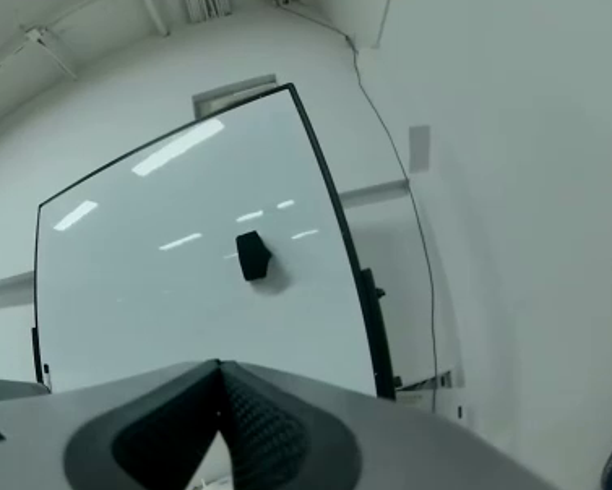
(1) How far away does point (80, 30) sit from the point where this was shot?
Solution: The range from the camera to point (80, 30) is 89 cm.
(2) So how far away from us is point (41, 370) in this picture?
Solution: Looking through the camera, point (41, 370) is about 53 cm away.
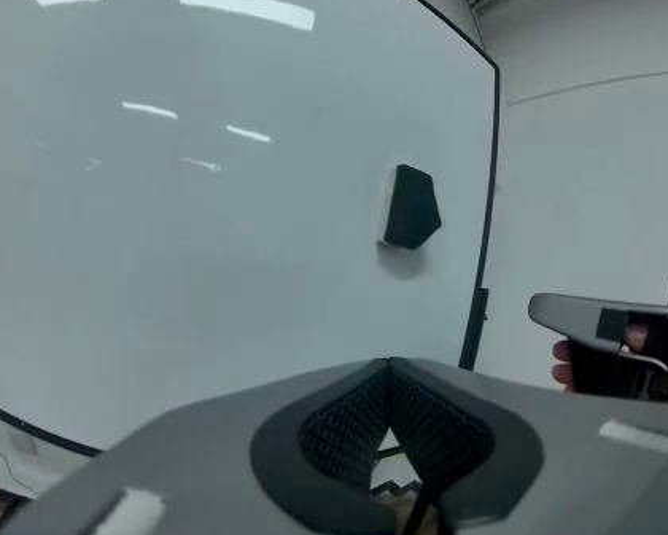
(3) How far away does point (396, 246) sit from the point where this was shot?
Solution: The range from the camera to point (396, 246) is 33 cm.
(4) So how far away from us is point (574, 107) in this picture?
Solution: Looking through the camera, point (574, 107) is about 58 cm away.
